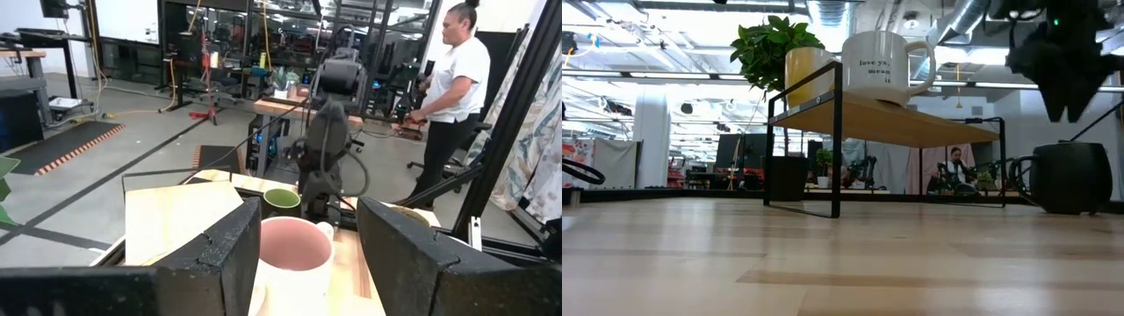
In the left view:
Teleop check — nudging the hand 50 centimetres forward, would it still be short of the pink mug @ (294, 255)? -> No.
